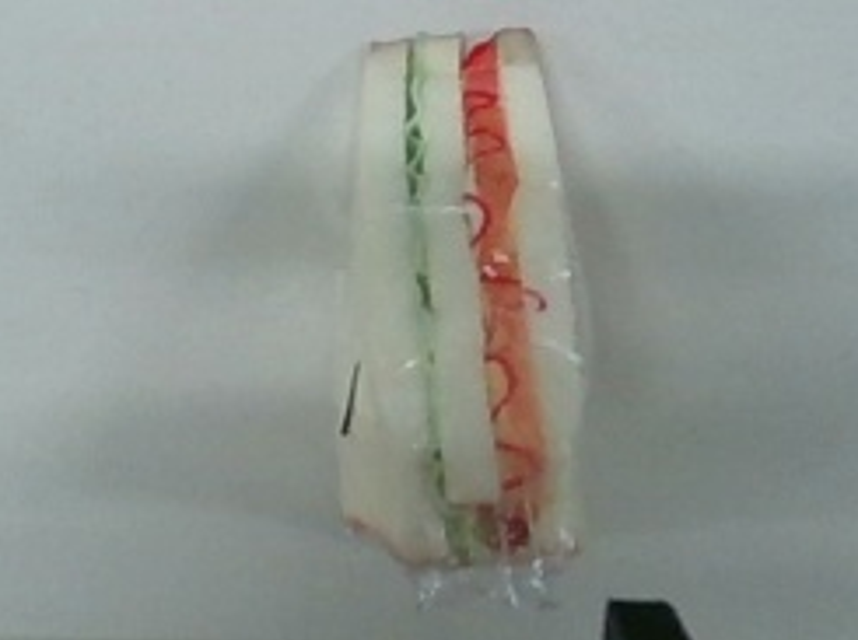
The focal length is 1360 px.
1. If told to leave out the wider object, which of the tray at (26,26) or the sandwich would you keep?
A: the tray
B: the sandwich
B
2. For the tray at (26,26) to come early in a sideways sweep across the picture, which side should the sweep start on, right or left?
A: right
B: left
B
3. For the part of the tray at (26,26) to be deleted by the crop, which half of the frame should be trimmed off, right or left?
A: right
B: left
B
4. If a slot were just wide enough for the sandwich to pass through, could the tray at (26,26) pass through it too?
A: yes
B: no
B
